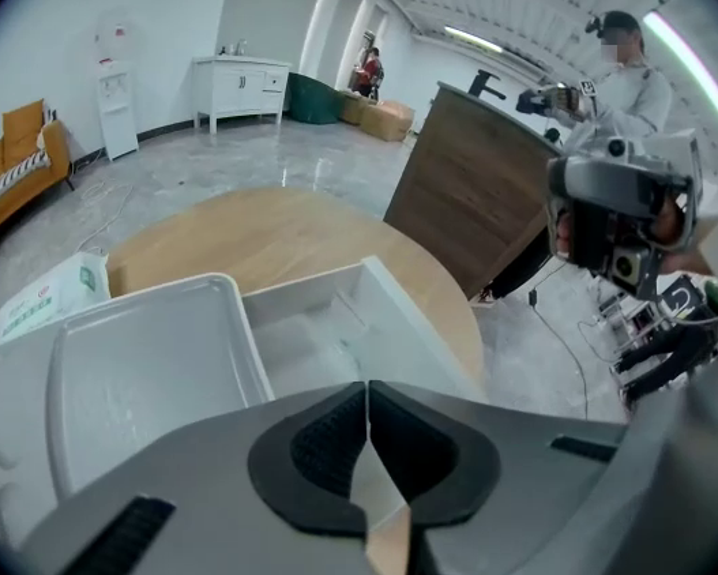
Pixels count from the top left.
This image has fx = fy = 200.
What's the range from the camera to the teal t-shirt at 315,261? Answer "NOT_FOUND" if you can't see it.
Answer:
NOT_FOUND
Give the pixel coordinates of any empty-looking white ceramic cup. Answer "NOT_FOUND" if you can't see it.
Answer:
NOT_FOUND
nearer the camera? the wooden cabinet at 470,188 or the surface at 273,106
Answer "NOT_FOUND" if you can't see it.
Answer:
The wooden cabinet at 470,188
